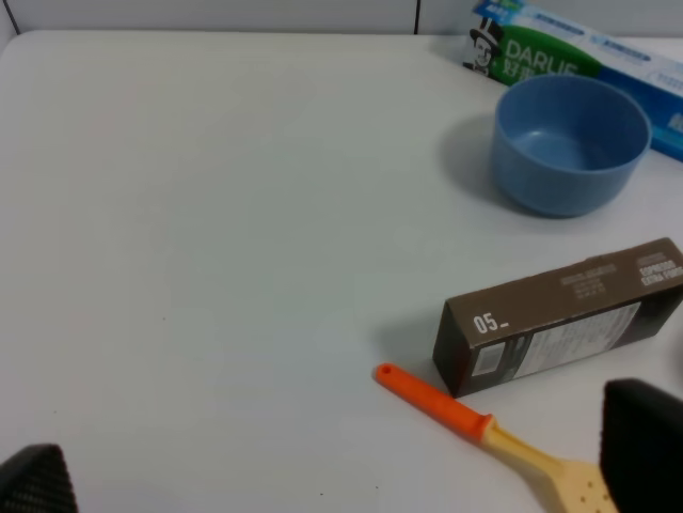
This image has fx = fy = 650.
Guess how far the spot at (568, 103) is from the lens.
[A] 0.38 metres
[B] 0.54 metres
B
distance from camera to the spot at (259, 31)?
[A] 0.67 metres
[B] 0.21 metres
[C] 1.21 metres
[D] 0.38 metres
A
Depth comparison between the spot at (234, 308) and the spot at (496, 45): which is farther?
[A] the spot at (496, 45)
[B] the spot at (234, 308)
A
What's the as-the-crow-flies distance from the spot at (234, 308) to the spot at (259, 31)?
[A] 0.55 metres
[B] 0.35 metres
B
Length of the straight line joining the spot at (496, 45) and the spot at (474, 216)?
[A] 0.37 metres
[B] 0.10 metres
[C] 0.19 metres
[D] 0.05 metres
C
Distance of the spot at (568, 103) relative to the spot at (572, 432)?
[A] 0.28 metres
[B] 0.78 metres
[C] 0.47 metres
A
